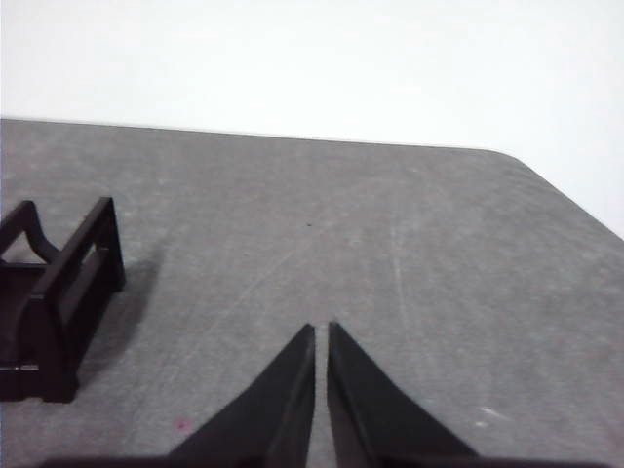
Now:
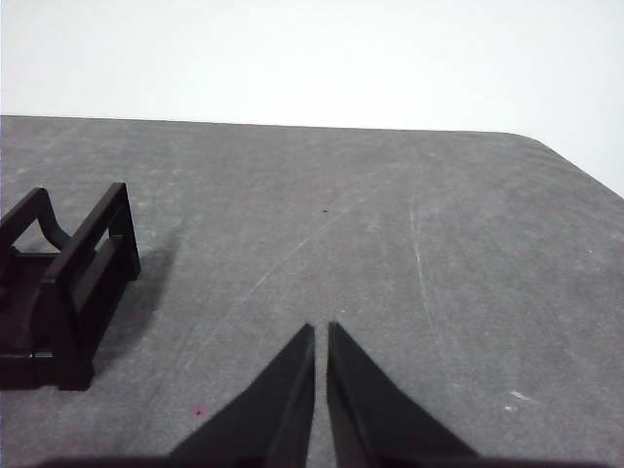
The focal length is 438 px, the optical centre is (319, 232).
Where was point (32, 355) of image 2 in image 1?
[18, 367]
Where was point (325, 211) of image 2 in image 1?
[309, 224]
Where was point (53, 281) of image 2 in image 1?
[41, 297]
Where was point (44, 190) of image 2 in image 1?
[32, 203]
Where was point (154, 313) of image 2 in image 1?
[138, 325]
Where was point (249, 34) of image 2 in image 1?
[238, 46]
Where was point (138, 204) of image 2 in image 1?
[124, 213]
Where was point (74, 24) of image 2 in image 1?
[63, 30]
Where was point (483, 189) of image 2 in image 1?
[462, 206]
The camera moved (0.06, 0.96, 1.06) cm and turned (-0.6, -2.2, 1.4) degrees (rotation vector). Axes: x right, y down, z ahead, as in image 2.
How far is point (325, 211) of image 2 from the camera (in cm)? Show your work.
In image 1: (309, 224)
Lens distortion: small
Without the rotation = (309, 224) rotated by (0.6, 2.2, -1.4) degrees = (326, 219)
Parallax in y = 219 - 211 = 8 px, too small to triangulate
Estimated depth ≈ 47.1 cm
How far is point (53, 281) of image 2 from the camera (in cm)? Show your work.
In image 1: (41, 297)
Lens distortion: small
Without the rotation = (41, 297) rotated by (0.6, 2.2, -1.4) degrees = (66, 297)
Parallax in y = 297 - 281 = 16 px
Pixels from centre = 297 - 232 = 65 px
Depth = (focal length × move down - pixels from centre × move ahead) / parallax = (438 × 0.96 - 65 × 1.06) / 16 = (420.48 - 68.9) / 16 = 351.58 / 16 = 22.0 cm
